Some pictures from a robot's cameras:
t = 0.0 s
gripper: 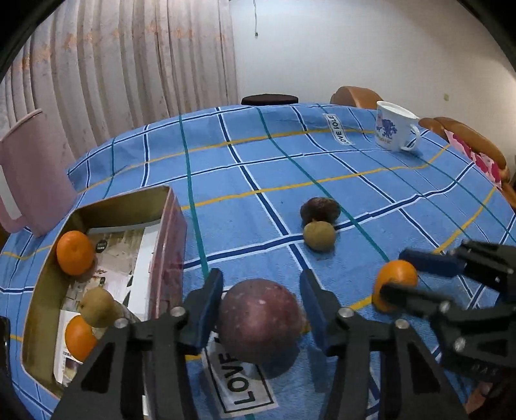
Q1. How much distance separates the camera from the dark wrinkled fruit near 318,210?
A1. 16.8 centimeters

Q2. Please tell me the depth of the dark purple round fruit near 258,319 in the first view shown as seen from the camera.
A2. 8.2 centimeters

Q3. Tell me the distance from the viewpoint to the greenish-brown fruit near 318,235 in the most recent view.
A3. 15.7 centimeters

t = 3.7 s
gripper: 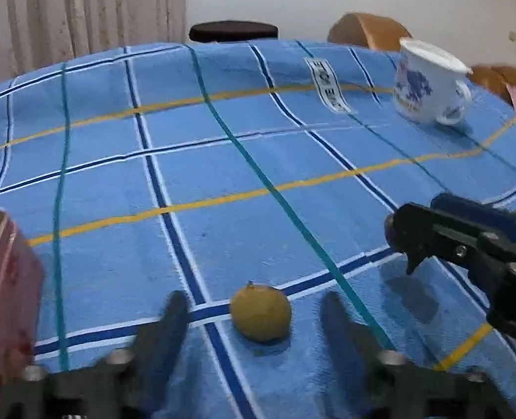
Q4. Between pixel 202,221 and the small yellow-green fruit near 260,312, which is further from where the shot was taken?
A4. pixel 202,221

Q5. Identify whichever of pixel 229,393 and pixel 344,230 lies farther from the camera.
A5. pixel 344,230

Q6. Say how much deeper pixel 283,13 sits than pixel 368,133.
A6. 178.1 centimeters

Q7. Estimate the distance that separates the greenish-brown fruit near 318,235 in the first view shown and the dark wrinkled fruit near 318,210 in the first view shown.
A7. 2.4 centimeters

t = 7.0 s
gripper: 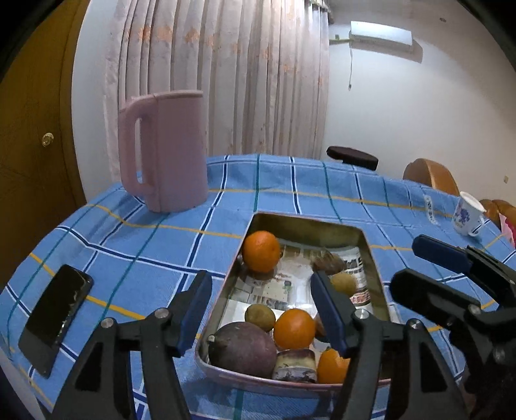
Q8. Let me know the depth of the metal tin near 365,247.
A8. 21.8 centimeters

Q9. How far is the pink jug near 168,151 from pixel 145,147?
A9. 4.2 centimeters

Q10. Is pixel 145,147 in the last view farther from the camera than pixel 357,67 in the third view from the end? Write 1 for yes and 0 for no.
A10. 0

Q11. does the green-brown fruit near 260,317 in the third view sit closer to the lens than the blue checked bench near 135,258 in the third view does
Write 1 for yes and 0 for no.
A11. 1

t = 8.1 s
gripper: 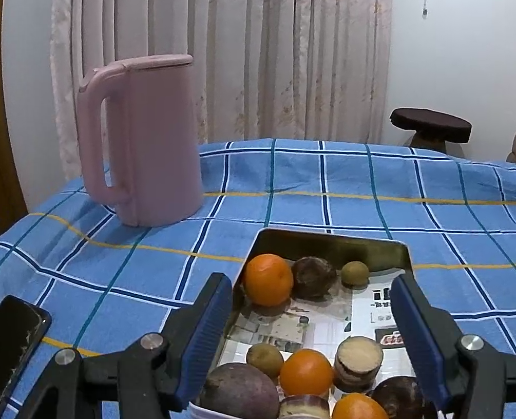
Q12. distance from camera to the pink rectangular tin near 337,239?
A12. 29.9 centimeters

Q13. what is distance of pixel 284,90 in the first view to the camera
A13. 209.1 centimeters

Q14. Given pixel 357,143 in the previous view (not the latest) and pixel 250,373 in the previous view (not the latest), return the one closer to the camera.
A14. pixel 250,373 in the previous view (not the latest)

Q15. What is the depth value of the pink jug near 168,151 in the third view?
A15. 28.7 centimeters

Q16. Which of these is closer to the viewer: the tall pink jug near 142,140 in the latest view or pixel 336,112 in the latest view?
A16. the tall pink jug near 142,140 in the latest view

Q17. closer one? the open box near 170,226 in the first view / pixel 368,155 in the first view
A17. the open box near 170,226 in the first view

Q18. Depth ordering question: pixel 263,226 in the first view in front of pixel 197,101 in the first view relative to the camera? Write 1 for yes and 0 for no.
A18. 1

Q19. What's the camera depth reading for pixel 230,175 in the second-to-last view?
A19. 43.9 centimeters

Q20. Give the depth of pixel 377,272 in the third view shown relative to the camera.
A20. 17.4 centimeters

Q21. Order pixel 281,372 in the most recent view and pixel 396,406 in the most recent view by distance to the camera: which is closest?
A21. pixel 396,406 in the most recent view

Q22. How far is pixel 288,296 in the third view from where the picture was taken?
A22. 20.1 centimeters

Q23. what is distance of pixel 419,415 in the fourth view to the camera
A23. 14.7 centimeters

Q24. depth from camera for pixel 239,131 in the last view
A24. 137.2 centimeters

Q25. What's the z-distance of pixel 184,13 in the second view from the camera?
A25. 203.2 centimeters

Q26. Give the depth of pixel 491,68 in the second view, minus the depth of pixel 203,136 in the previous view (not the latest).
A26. 156.6 centimeters

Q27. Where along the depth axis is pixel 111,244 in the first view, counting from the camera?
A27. 17.8 centimeters

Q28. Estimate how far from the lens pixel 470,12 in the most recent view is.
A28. 172.6 centimeters

